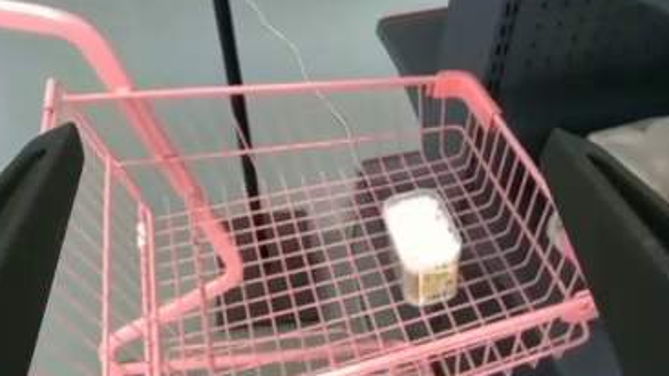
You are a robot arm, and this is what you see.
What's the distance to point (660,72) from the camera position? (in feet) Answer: Approximately 2.5 ft.
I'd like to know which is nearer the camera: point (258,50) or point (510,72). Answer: Point (510,72).
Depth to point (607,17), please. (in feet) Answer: Approximately 2.2 ft.
